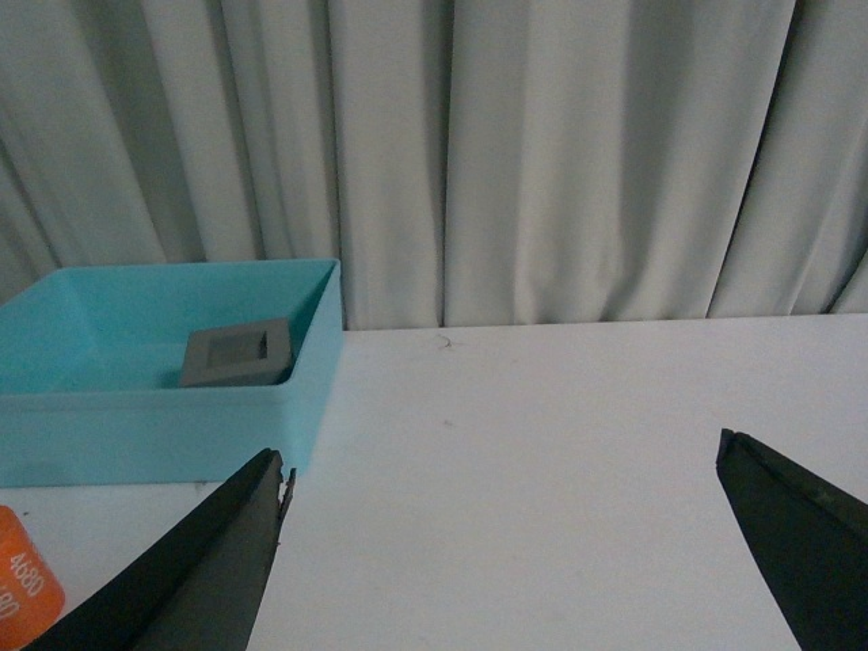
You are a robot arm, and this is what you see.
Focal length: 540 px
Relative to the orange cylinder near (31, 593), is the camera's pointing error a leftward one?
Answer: No.
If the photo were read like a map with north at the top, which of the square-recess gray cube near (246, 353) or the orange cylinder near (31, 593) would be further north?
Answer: The square-recess gray cube.
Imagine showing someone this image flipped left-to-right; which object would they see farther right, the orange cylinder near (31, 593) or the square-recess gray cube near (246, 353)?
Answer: The orange cylinder.
